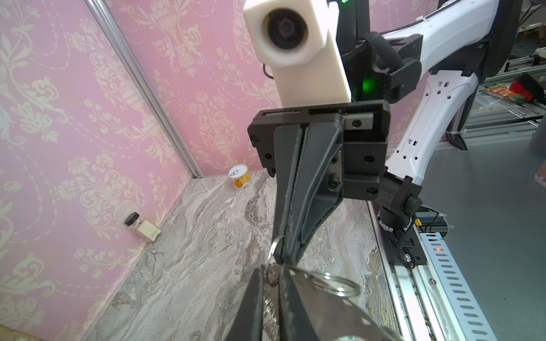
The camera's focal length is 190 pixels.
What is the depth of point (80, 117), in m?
0.533
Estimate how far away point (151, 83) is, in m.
0.716
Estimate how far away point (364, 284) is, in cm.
39.6
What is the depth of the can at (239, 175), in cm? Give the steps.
Actual size ≈ 9.0 cm
Edges: (234, 166), (247, 187)
Size in pixels = √((247 − 234)² + (187 − 166)²) = 25 px
Distance = focal length × actual size / size in pixels = 190 × 9.0 / 25 = 68.4 cm
